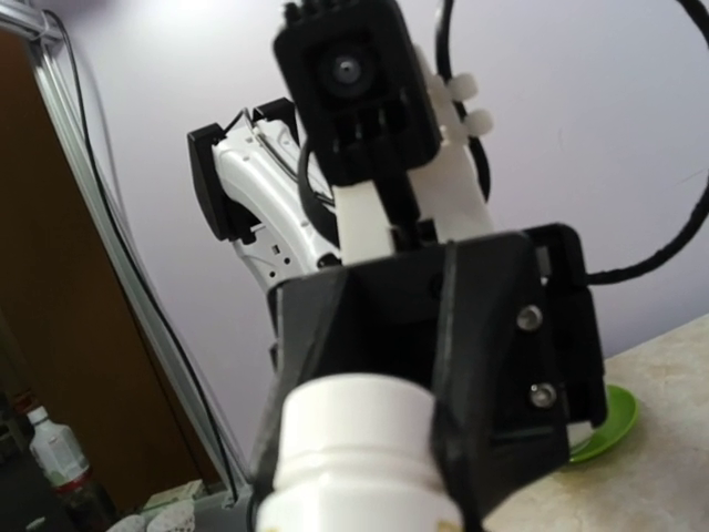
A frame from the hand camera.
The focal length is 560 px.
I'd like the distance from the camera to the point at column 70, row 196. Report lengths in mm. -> 1278 millimeters.
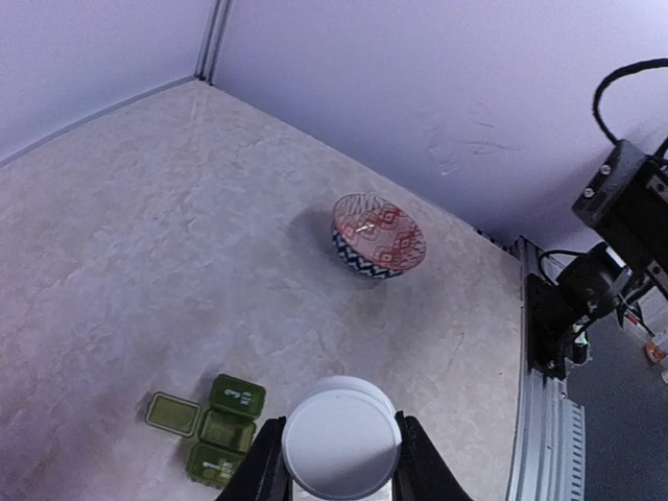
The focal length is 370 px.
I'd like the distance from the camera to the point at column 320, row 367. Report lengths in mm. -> 333 millimeters.
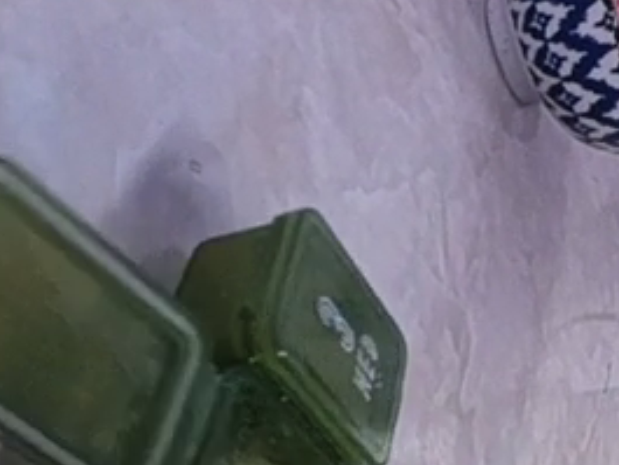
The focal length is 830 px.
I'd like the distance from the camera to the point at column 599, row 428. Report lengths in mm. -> 341 millimeters.
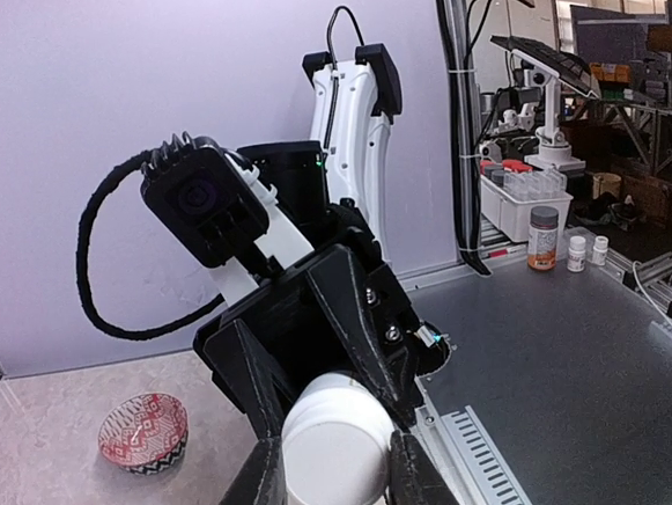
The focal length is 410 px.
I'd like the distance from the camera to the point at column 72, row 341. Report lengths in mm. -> 671 millimeters.
